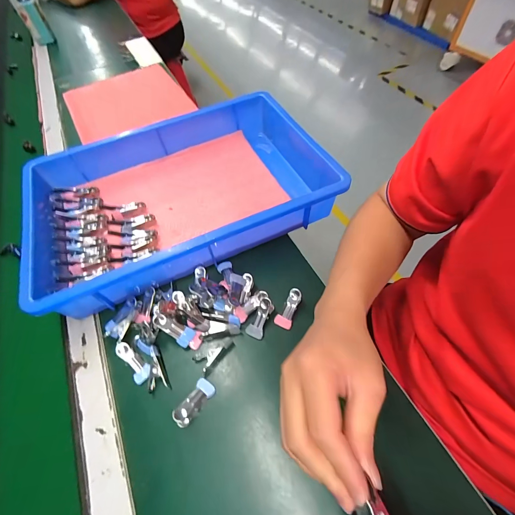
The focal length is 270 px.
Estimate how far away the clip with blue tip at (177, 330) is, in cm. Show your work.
Edges: (152, 317), (192, 340)
Physical size ≈ 5.6 cm
Size in the image = √((192 − 152)² + (340 − 317)²) = 46 px
Depth = focal length × physical size ÷ size in the image = 270 × 5.6 ÷ 46 = 32.9 cm
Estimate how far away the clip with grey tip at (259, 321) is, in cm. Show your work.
Edges: (270, 299), (251, 337)
Physical size ≈ 5.5 cm
Size in the image = √((270 − 251)² + (337 − 299)²) = 42 px
Depth = focal length × physical size ÷ size in the image = 270 × 5.5 ÷ 42 = 35.4 cm
